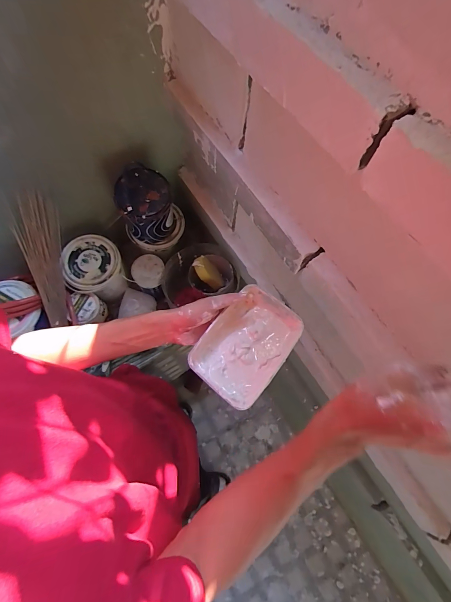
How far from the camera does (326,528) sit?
1284 millimetres

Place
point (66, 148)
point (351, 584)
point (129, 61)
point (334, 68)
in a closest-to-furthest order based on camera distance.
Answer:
point (334, 68) → point (129, 61) → point (66, 148) → point (351, 584)

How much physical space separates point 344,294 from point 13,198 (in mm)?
754

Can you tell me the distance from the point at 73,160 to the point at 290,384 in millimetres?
1233

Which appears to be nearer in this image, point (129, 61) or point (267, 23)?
point (267, 23)

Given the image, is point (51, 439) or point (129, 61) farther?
point (129, 61)

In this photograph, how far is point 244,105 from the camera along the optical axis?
0.56 m

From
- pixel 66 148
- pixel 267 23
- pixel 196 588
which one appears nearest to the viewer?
pixel 196 588

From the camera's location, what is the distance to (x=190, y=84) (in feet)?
2.19

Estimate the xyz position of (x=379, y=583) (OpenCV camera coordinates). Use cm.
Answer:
(63.5, 116.2, 122.1)

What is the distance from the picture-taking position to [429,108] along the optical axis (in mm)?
300

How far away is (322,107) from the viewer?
0.37 metres

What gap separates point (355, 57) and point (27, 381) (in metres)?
0.48

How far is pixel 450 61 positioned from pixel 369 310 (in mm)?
347

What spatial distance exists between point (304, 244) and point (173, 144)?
20.16 inches

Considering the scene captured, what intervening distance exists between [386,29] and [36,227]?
0.77 metres

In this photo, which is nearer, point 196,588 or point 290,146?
point 196,588

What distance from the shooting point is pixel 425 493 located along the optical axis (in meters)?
0.65

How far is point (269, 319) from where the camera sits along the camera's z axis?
0.48 metres

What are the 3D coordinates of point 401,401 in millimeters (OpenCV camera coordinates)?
(142, 82, 240)

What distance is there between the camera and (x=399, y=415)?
0.24 metres

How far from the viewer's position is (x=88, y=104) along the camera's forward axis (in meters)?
0.69

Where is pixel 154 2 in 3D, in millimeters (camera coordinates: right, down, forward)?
(-137, -569, 566)
